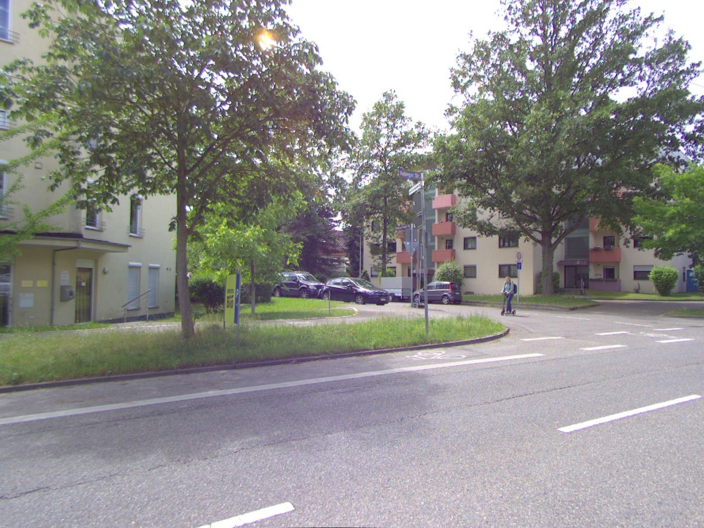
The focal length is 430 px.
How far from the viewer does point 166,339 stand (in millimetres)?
8236

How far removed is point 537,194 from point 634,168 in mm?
8415

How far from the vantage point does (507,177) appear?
94.8ft

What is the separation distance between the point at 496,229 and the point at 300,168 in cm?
2669

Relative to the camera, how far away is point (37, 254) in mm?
14754

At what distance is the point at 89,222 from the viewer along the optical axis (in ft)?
56.9

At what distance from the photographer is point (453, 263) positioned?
139 ft

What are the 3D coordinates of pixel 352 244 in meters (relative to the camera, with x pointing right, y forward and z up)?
(-0.04, 59.86, 2.62)

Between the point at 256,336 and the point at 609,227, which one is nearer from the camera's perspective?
the point at 256,336

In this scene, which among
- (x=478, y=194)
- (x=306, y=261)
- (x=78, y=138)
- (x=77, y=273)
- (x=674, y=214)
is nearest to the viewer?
(x=78, y=138)

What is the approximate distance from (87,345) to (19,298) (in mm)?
9538

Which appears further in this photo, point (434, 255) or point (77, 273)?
point (434, 255)

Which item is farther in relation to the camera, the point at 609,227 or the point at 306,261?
the point at 306,261

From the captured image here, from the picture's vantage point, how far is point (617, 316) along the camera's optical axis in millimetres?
17736

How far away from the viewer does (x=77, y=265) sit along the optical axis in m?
16.6

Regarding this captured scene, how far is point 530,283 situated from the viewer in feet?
128

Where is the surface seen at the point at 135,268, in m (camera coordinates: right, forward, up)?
(-10.23, 20.04, -0.21)

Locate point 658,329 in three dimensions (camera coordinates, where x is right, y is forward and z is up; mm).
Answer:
(9340, 13554, -1933)

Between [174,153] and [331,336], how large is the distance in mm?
4913

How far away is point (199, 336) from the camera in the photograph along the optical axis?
8.45m

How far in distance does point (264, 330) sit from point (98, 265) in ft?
38.0

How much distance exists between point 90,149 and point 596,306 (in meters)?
25.2

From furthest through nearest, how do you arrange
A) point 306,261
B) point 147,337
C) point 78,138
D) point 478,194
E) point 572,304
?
point 306,261 → point 478,194 → point 572,304 → point 147,337 → point 78,138
